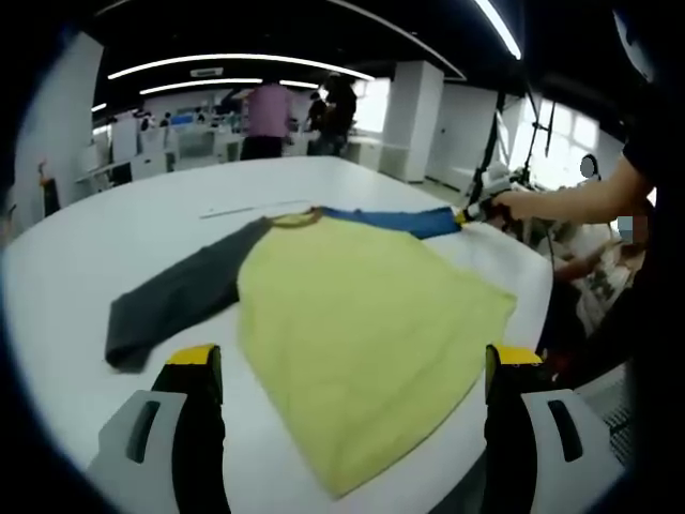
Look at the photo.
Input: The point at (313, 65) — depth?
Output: 423cm
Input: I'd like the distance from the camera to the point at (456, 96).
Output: 388cm
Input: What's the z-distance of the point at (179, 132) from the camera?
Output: 147cm
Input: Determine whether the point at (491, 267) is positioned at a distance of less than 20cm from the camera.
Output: No
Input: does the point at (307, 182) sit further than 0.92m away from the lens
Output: No
